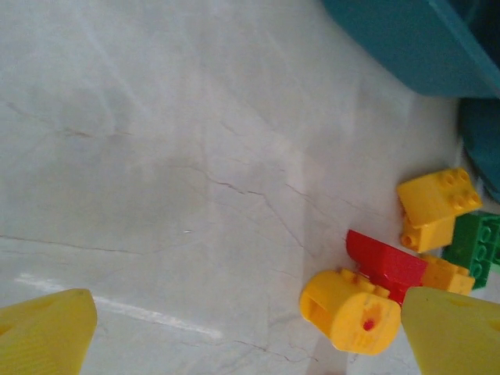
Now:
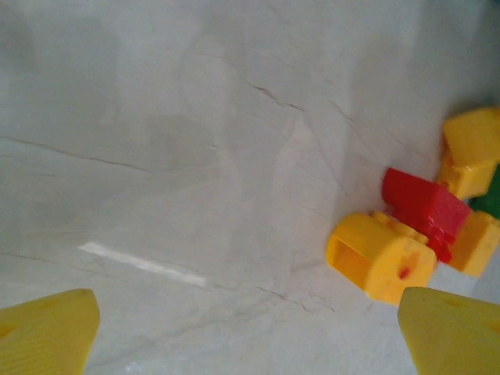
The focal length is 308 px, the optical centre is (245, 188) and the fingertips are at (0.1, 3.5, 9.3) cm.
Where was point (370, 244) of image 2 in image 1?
[332, 301]
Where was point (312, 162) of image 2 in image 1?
[277, 233]
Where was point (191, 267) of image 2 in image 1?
[179, 326]
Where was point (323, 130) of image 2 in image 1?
[282, 207]
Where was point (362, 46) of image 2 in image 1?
[307, 140]
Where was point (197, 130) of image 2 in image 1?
[175, 220]
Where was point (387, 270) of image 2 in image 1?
[351, 323]
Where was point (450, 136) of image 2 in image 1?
[403, 199]
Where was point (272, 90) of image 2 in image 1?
[234, 183]
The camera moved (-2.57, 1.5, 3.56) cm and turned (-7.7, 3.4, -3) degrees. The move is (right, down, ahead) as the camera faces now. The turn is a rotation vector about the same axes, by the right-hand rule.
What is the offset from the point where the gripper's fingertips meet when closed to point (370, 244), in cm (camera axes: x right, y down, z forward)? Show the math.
Same point in image 1: (332, 301)
Lens distortion: small
Corrected for the turn = (332, 301) rotated by (7.7, -3.4, 3) degrees = (305, 258)
Shift in x = 305 - 370 = -65 px
Pixels from centre = 305 - 245 = 60 px
Depth = (focal length * move right - pixels from centre * move ahead) / shift = (308 * (-2.57) - 60 * 3.56) / (-65) = (-791.56 - 213.6) / (-65) = -1005.16 / (-65) = 15.5 cm
Right of the camera = (x - centre x) * depth / focal length = (370 - 245) * 15.5 / 308 = 6.3 cm
Down from the camera = (y - centre y) * depth / focal length = (244 - 188) * 15.5 / 308 = 2.8 cm
Offset = (right, down, depth) - fingertips = (6.3, 2.8, 15.5) - (0.1, 3.5, 9.3) = (6.2, -0.7, 6.2) cm
Between the fingers? no
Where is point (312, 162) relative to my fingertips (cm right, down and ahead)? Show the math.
Same point in image 1: (277, 233)
Lens distortion: small
Corrected for the turn = (277, 233) rotated by (7.7, -3.4, 3) degrees = (257, 192)
Shift in x = 257 - 312 = -55 px
Pixels from centre = 257 - 245 = 12 px
Depth = (focal length * move right - pixels from centre * move ahead) / shift = (308 * (-2.57) - 12 * 3.56) / (-55) = (-791.56 - 42.72) / (-55) = -834.28 / (-55) = 15.2 cm
Right of the camera = (x - centre x) * depth / focal length = (312 - 245) * 15.2 / 308 = 3.3 cm
Down from the camera = (y - centre y) * depth / focal length = (162 - 188) * 15.2 / 308 = -1.3 cm
Offset = (right, down, depth) - fingertips = (3.3, -1.3, 15.2) - (0.1, 3.5, 9.3) = (3.2, -4.8, 5.9) cm
Between the fingers? no
